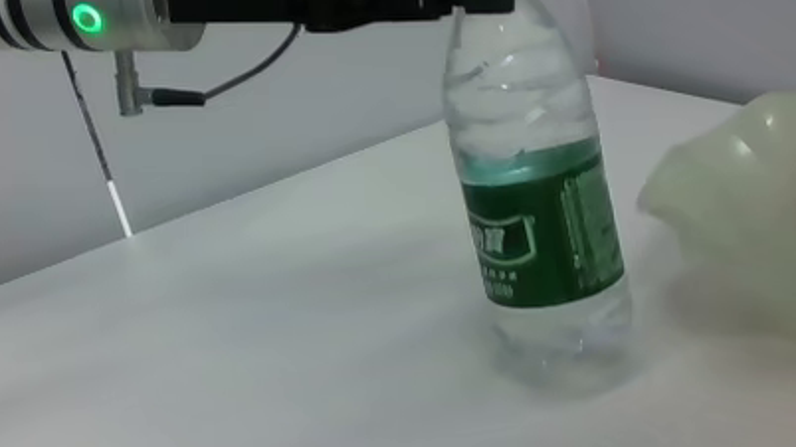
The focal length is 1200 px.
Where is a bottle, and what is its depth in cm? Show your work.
Pixel: (519, 117)
Endpoints: (460, 177), (598, 146)
Apparent size = √((598 − 460)² + (177 − 146)²) = 141 px
Physical size ≈ 5.7 cm
Depth = focal length × physical size / apparent size = 1200 × 5.7 / 141 = 48.5 cm
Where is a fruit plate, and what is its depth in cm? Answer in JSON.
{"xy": [727, 188], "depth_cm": 57.3}
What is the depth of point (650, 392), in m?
0.491
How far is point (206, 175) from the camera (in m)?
0.914
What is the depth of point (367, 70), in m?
0.935
